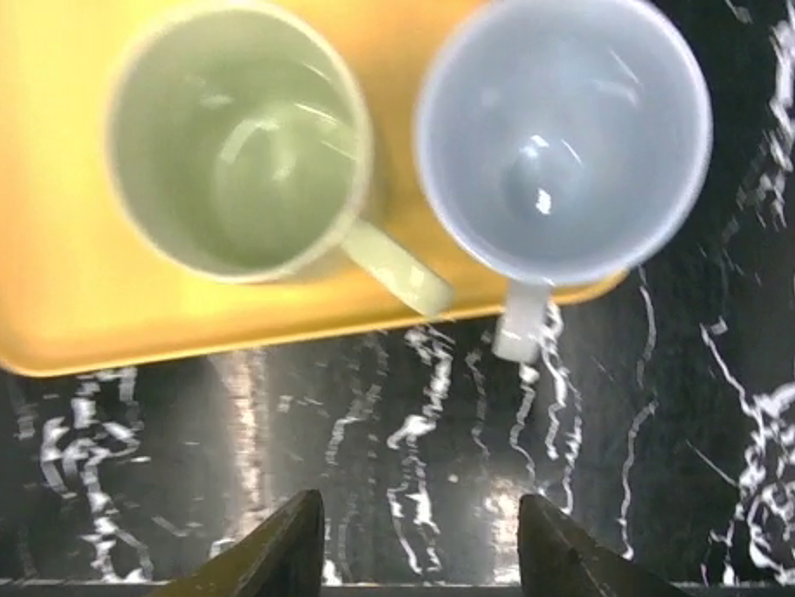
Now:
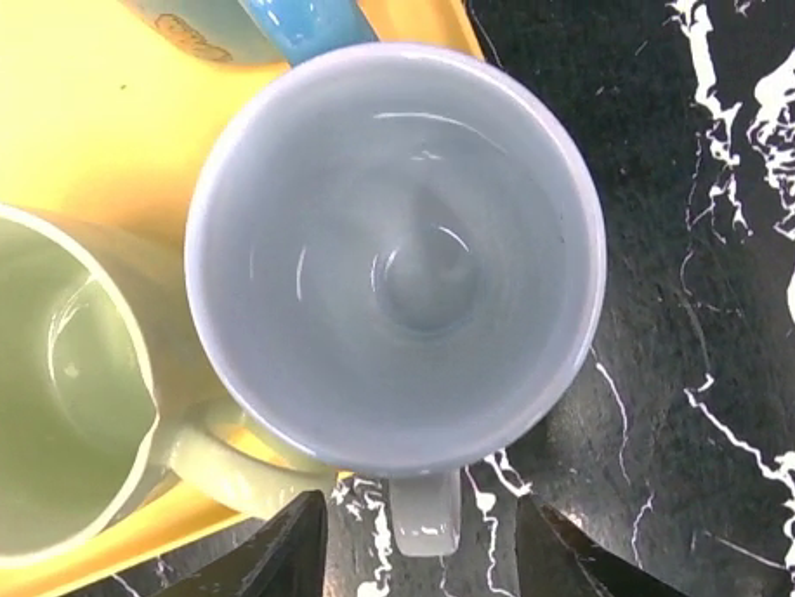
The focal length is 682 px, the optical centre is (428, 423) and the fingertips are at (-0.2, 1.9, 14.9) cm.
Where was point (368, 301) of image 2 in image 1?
[496, 183]
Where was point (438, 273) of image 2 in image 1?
[551, 176]
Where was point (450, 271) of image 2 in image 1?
[561, 177]
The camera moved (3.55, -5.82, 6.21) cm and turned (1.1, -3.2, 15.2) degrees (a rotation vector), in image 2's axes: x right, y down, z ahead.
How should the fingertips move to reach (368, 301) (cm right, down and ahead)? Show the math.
Same point in image 1: (496, 183)
Lens distortion: small
Without the rotation = (496, 183) rotated by (-1.1, 3.2, -15.2) degrees = (470, 182)
Shift in y = 182 - 301 = -119 px
Pixels from centre = 182 - 423 = -241 px
Depth = (focal length * move down - pixels from centre * move ahead) / shift = (682 * (-5.82) - (-241) * 6.21) / (-119) = (-3969.24 - (-1496.61)) / (-119) = -2472.63 / (-119) = 20.8 cm
Right of the camera = (x - centre x) * depth / focal length = (368 - 428) * 20.8 / 682 = -1.8 cm
Down from the camera = (y - centre y) * depth / focal length = (301 - 423) * 20.8 / 682 = -3.7 cm
From the fingertips = (right, down, depth) - fingertips = (-1.8, -3.7, 20.8) - (-0.2, 1.9, 14.9) = (-1.6, -5.6, 5.9) cm
Between the fingers? no
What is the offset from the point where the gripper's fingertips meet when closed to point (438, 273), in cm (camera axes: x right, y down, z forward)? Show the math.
Same point in image 1: (551, 176)
Lens distortion: small
Without the rotation = (551, 176) rotated by (-1.1, 3.2, -15.2) degrees = (521, 160)
Shift in y = 160 - 273 = -113 px
Pixels from centre = 160 - 423 = -263 px
Depth = (focal length * move down - pixels from centre * move ahead) / shift = (682 * (-5.82) - (-263) * 6.21) / (-113) = (-3969.24 - (-1633.23)) / (-113) = -2336.01 / (-113) = 20.7 cm
Right of the camera = (x - centre x) * depth / focal length = (438 - 428) * 20.7 / 682 = 0.3 cm
Down from the camera = (y - centre y) * depth / focal length = (273 - 423) * 20.7 / 682 = -4.6 cm
From the fingertips = (right, down, depth) - fingertips = (0.3, -4.6, 20.7) - (-0.2, 1.9, 14.9) = (0.5, -6.5, 5.8) cm
Between the fingers? no
